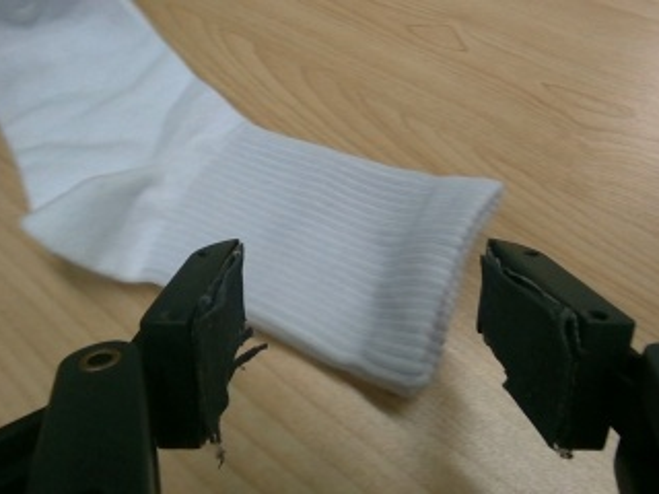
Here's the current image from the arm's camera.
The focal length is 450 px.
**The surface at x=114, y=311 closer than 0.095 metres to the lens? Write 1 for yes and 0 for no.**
0

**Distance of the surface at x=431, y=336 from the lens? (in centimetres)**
It's 12 centimetres away.

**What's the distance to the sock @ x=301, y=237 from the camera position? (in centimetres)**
15 centimetres from the camera.

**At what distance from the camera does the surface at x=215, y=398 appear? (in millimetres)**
The depth is 77 millimetres.

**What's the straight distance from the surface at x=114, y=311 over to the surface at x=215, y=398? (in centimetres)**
Roughly 10 centimetres in a straight line.

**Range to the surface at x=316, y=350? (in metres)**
Somewhere near 0.14 metres.

